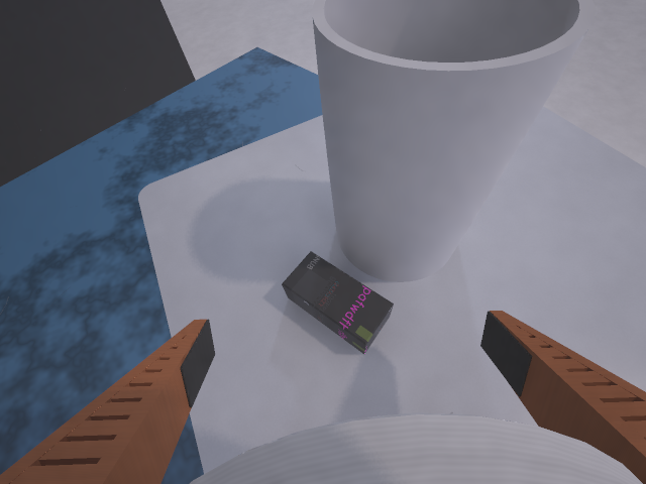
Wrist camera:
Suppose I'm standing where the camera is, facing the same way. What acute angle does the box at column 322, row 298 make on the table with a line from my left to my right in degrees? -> Roughly 38°.
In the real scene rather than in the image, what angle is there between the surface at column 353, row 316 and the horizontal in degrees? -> Roughly 0°.
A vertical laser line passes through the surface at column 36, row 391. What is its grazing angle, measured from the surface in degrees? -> Roughly 90°.
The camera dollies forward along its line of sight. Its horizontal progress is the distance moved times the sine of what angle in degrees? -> Roughly 33°.
